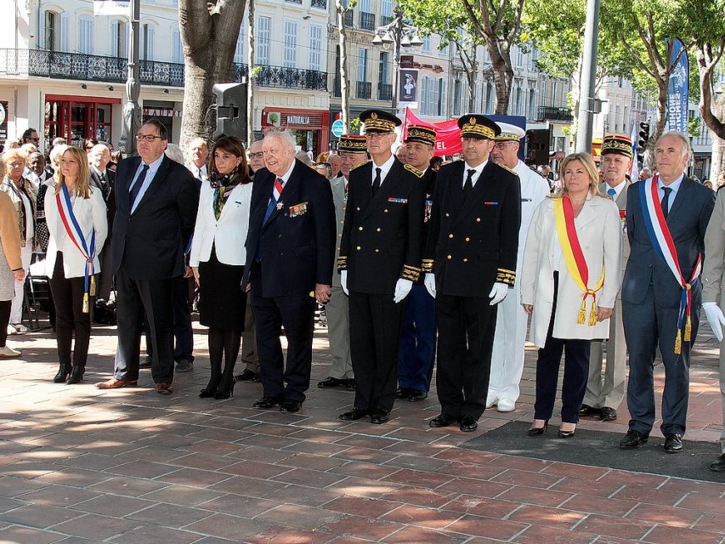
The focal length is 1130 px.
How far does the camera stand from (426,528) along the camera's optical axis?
18.9 feet

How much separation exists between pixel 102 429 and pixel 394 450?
199 cm

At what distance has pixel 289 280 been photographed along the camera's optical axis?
8176 millimetres

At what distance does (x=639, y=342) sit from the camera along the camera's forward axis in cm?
743

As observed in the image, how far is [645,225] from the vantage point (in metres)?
7.33

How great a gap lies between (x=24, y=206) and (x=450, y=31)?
1220 inches

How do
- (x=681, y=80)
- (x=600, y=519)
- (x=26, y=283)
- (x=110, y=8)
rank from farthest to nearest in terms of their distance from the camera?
(x=681, y=80) → (x=110, y=8) → (x=26, y=283) → (x=600, y=519)

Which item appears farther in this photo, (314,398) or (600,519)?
(314,398)

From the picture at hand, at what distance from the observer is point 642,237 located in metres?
7.38

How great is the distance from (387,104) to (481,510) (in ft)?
198

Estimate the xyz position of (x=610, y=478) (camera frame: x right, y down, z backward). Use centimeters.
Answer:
(147, 123, -671)

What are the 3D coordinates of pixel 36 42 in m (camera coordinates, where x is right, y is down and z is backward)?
(-12.08, -8.50, -42.14)

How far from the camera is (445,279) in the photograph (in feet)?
25.6

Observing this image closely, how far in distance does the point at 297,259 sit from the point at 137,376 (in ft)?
6.09

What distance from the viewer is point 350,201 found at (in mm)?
8150

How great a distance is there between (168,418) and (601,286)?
10.3 ft

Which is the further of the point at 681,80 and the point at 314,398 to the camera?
the point at 681,80

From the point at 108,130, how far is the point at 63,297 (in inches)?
1504

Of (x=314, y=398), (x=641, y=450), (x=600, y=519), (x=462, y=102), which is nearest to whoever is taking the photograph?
(x=600, y=519)

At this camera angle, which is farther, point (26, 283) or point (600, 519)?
point (26, 283)

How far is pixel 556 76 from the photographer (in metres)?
77.0

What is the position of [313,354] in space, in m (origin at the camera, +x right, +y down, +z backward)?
(-0.48, 0.80, -10.98)

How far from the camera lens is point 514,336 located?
28.4 ft
